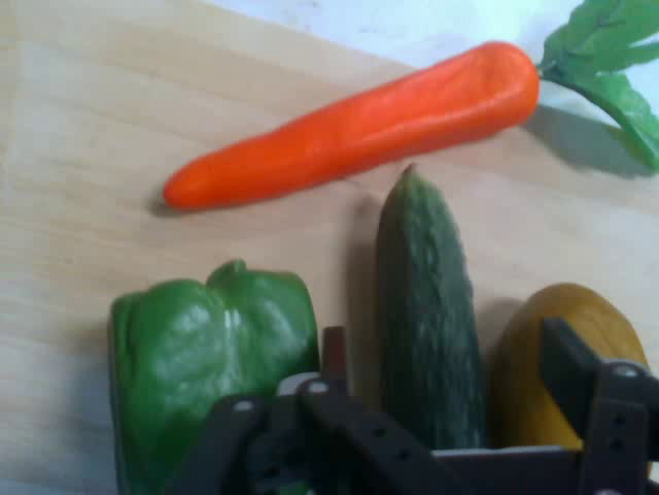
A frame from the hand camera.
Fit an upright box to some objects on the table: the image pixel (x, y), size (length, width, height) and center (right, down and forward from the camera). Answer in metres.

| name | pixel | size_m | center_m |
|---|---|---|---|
| green cucumber | [431, 370] | [0.101, 0.030, 0.058] | [0.031, 0.023, 0.239] |
| orange carrot | [490, 88] | [0.165, 0.034, 0.037] | [0.012, -0.048, 0.268] |

